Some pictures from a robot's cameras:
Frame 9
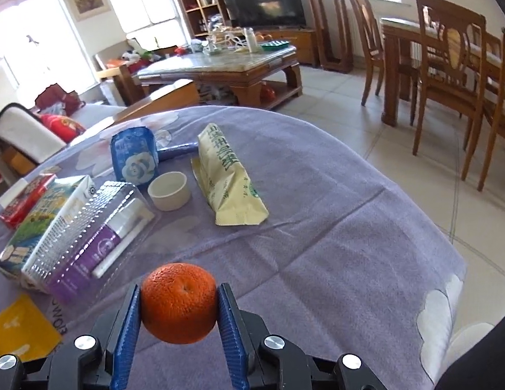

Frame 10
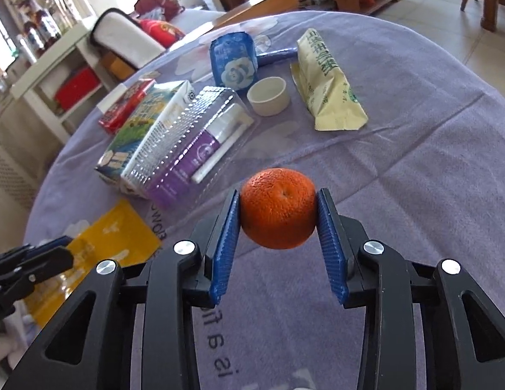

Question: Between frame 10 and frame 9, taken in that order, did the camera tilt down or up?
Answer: up

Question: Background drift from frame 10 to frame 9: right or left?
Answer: left

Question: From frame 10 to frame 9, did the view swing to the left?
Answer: no

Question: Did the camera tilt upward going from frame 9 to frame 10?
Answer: no

